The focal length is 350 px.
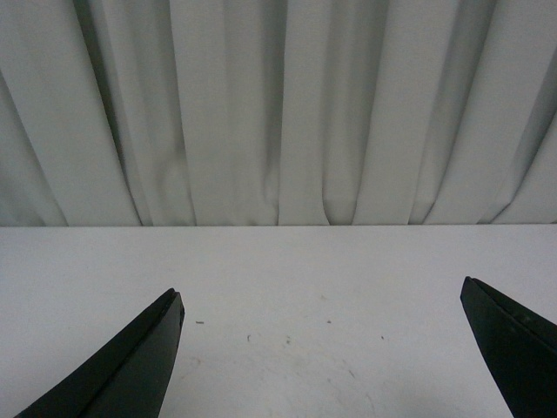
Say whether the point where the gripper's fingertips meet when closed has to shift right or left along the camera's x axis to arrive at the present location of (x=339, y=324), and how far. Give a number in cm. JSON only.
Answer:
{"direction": "right", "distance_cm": 6.4}

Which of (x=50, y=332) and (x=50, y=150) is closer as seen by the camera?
(x=50, y=332)

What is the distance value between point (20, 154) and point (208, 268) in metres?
0.324

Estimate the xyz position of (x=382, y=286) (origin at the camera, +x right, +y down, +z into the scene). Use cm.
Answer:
(14.2, 10.0, 47.4)

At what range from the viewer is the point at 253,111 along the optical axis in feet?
1.492

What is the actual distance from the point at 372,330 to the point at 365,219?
7.60 inches

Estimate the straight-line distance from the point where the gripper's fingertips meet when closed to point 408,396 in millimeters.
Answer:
296

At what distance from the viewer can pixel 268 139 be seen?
0.486m

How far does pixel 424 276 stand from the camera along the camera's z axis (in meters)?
0.498

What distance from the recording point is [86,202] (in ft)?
1.721

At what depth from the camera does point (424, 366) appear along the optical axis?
357mm

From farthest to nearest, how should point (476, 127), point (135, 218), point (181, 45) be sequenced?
point (135, 218) → point (476, 127) → point (181, 45)

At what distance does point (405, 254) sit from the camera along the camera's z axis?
0.546 meters

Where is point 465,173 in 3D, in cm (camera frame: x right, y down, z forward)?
(27.5, -5.8, 50.8)

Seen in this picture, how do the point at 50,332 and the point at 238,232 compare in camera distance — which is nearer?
the point at 50,332

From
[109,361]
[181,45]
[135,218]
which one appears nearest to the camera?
[109,361]

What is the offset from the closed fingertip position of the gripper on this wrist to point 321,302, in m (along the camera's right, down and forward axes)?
(0.046, 0.091, 0.339)

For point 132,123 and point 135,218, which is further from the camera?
point 135,218

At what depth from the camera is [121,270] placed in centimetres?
50.1

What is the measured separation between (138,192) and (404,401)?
442 mm

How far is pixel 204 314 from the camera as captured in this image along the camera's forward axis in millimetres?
417

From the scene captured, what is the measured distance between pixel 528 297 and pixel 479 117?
251 mm

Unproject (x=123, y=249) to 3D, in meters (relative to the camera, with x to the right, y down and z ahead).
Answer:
(-0.247, 0.058, 0.548)

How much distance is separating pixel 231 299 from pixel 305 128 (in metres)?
0.242

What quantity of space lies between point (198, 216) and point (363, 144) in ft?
0.885

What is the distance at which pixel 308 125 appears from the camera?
1.490ft

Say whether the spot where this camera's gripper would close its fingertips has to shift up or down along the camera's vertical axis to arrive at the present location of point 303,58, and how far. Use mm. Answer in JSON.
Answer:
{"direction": "up", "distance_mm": 206}
